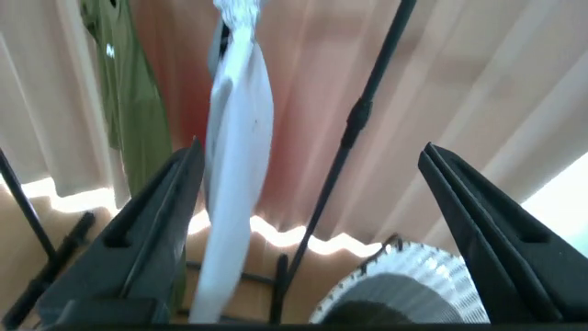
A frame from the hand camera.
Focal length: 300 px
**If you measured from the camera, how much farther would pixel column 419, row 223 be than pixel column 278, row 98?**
31.2cm

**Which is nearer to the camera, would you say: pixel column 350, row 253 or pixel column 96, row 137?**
pixel column 96, row 137

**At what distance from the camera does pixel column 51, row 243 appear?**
93.6cm

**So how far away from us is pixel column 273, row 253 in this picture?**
109.6cm

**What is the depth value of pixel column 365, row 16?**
68.4cm

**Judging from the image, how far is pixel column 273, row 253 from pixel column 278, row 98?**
57.6cm

